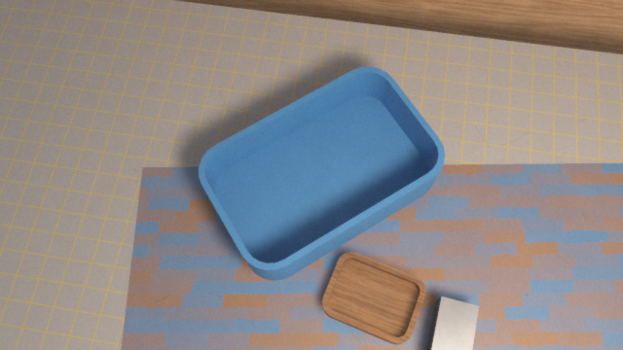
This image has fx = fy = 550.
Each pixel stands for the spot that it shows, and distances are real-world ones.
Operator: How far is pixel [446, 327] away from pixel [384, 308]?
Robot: 2.8 inches
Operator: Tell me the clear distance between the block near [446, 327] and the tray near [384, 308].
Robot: 0.6 inches
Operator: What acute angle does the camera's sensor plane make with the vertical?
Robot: 69 deg
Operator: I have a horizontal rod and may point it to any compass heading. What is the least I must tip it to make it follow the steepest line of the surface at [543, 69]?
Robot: 0 deg
